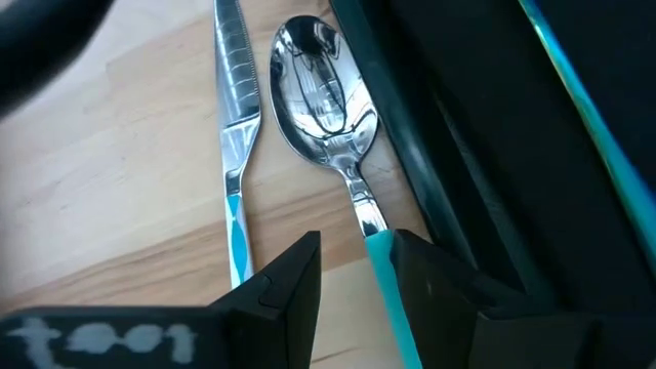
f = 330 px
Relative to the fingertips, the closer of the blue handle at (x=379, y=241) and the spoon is the blue handle.
